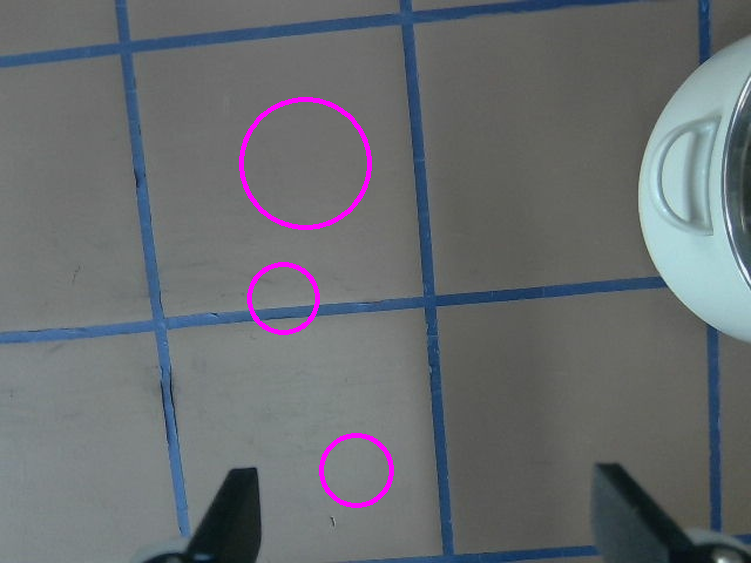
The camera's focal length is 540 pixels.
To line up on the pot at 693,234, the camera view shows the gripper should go up.
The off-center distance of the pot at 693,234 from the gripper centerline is 18.6 cm to the right.
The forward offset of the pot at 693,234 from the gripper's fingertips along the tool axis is 19.0 cm.
